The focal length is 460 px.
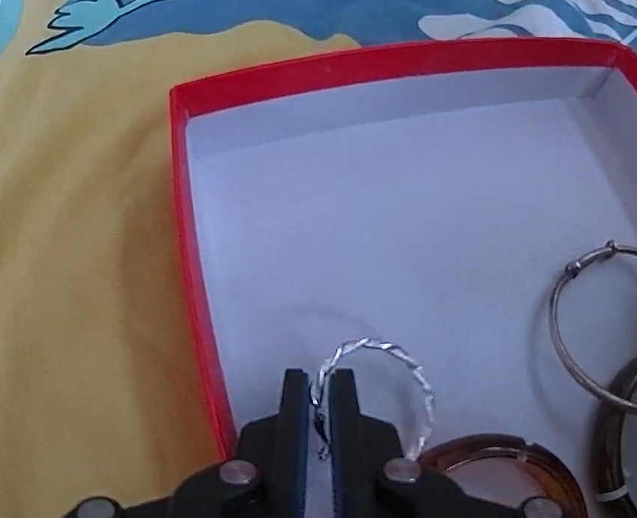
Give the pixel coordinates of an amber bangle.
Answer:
[540,462]

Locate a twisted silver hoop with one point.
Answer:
(399, 365)

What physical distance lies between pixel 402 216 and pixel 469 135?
0.169ft

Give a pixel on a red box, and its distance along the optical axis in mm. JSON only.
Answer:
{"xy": [187, 239], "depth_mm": 113}

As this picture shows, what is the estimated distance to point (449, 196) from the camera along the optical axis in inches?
6.50

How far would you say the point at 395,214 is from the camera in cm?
16.0

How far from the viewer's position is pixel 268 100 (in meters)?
0.150

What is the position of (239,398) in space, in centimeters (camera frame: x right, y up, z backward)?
(-2.3, -4.1, -13.0)

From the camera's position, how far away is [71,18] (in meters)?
0.215

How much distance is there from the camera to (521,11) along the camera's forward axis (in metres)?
0.220

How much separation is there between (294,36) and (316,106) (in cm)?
6.8

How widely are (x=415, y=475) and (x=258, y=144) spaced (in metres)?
0.129

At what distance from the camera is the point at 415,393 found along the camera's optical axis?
134 millimetres

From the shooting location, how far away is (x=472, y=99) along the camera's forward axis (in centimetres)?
17.6

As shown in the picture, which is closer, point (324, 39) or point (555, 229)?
point (555, 229)

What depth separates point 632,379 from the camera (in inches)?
5.19

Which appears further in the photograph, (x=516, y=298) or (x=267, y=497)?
(x=516, y=298)

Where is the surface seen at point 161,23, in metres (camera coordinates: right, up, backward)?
(-0.083, 0.125, -0.209)

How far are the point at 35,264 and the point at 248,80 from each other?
0.099 metres

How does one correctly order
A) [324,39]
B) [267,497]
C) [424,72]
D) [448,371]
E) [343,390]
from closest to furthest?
1. [267,497]
2. [343,390]
3. [448,371]
4. [424,72]
5. [324,39]
